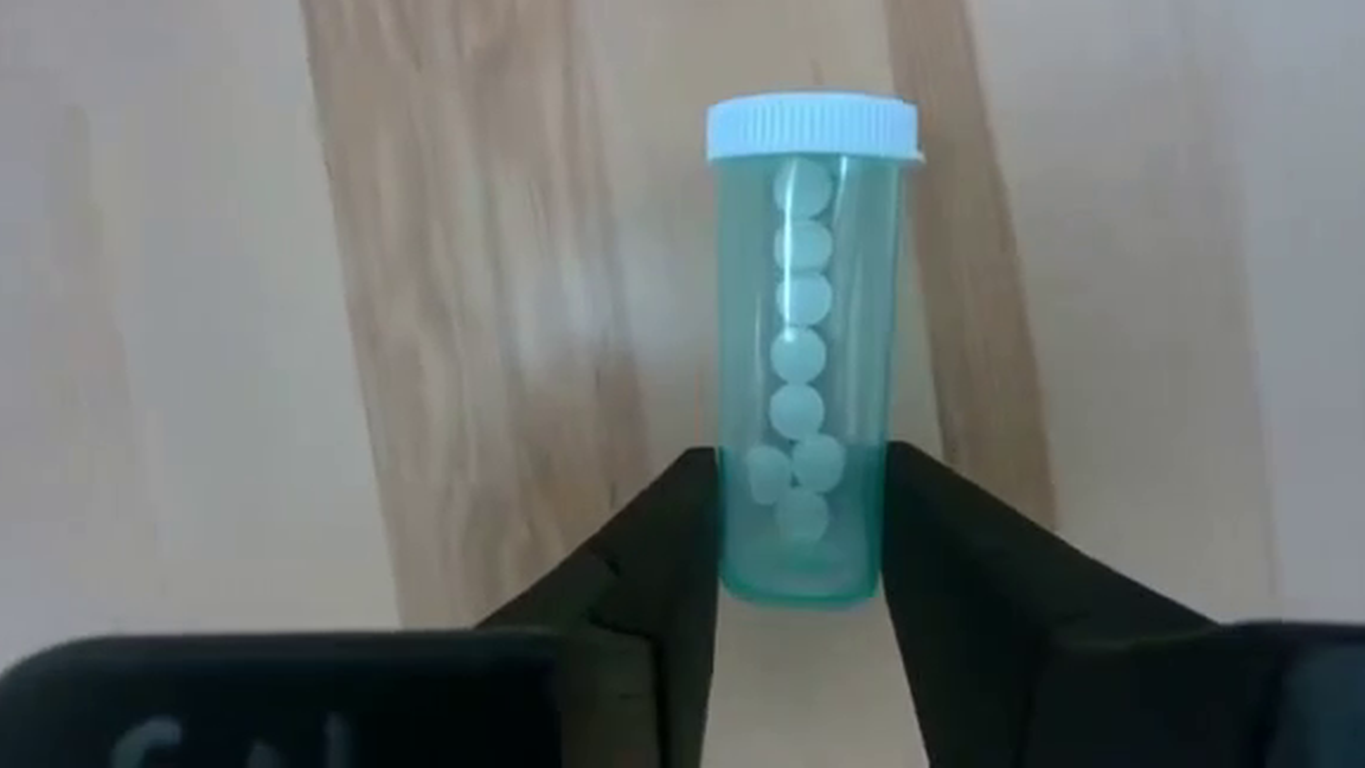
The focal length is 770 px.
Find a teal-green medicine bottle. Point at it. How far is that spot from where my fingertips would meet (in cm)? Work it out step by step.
Where the fingertips would meet: pixel (792, 482), depth ≈ 11.0 cm
Teal-green medicine bottle: pixel (811, 150), depth ≈ 8.7 cm
Forward = object depth − fingertip depth = 8.7 − 11.0 = -2.3 cm
Right of the fingertips ≈ 0.0 cm
Down from the fingertips ≈ -4.1 cm
Straight-line distance = √(forward² + right² + down²) = √((-2.3)² + 0.0² + (-4.1)²) = 4.7 cm
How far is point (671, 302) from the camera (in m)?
0.116
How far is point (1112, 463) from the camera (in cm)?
10.8
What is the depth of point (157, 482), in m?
0.133
